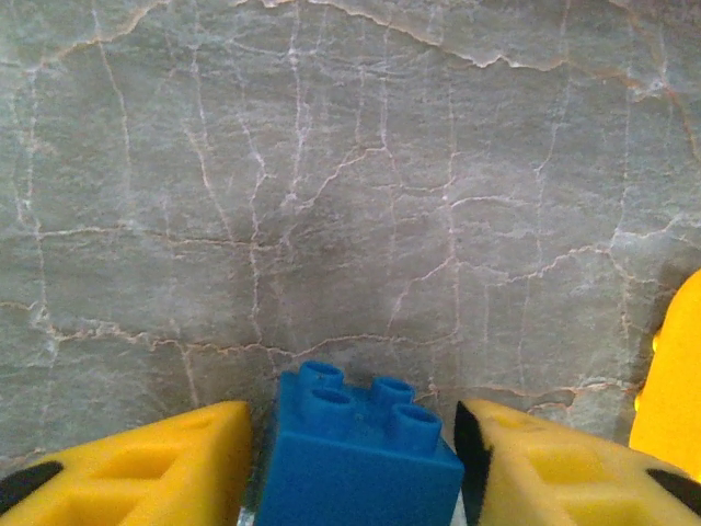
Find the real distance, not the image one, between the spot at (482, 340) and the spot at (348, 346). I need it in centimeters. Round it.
3 centimeters

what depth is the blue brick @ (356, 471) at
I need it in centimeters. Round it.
7 centimeters

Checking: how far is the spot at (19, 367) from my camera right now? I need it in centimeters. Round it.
9 centimeters

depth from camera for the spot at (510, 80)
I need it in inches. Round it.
4 inches

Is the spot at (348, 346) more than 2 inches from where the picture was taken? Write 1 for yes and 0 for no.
1

